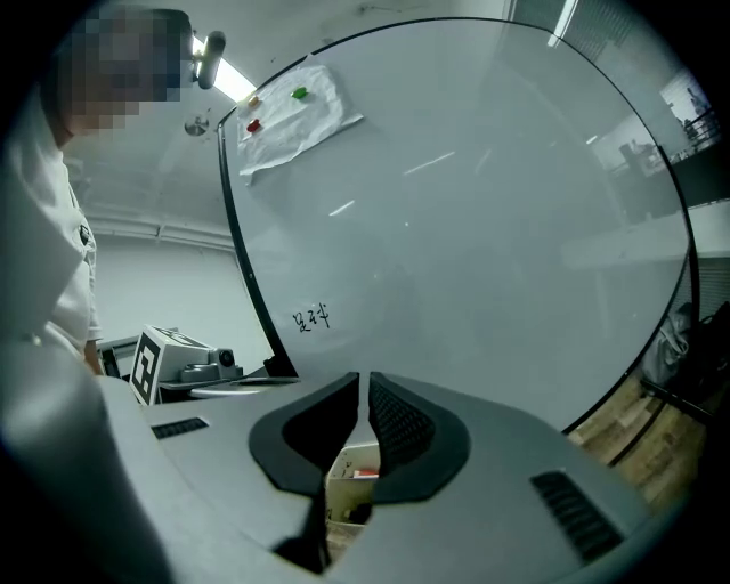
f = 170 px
Depth of pixel column 423, row 273 from the viewer?
[A] 7 inches
[B] 4 inches
=> A
Estimate depth: pixel column 211, row 264.
[A] 76 inches
[B] 127 inches
=> A
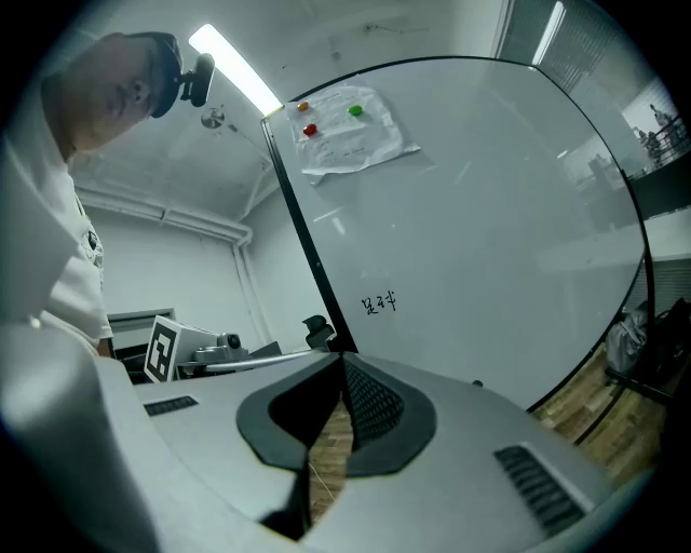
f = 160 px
Depth of pixel column 390, row 320 from the viewer?
[A] 9 inches
[B] 15 inches
=> A
Estimate depth: pixel column 357, row 301.
[A] 9 inches
[B] 5 inches
=> A
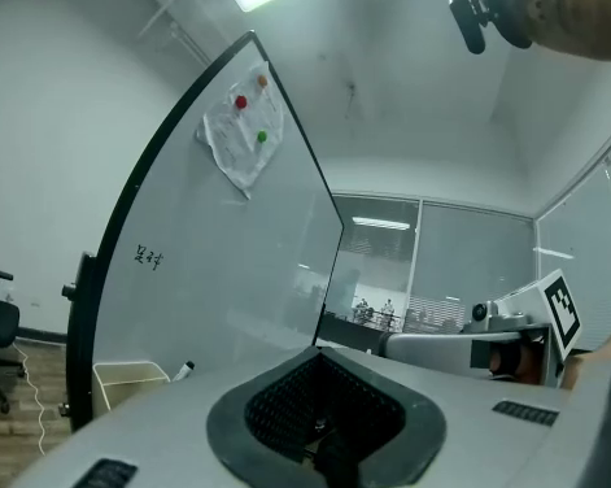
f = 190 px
Depth of pixel column 263, row 286 from the viewer?
[A] 12 inches
[B] 48 inches
[C] 24 inches
=> C
Estimate depth: pixel column 322, row 258.
[A] 43 inches
[B] 63 inches
[C] 29 inches
=> A
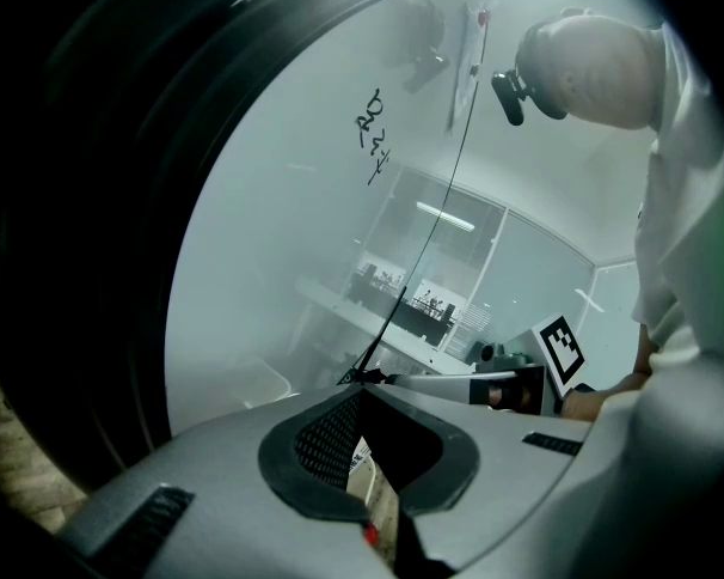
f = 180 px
Depth of pixel column 227, row 327 from the viewer?
[A] 2 inches
[B] 4 inches
[C] 15 inches
[D] 8 inches
=> A
Estimate depth: pixel column 492, row 175.
[A] 60 inches
[B] 122 inches
[C] 86 inches
=> A
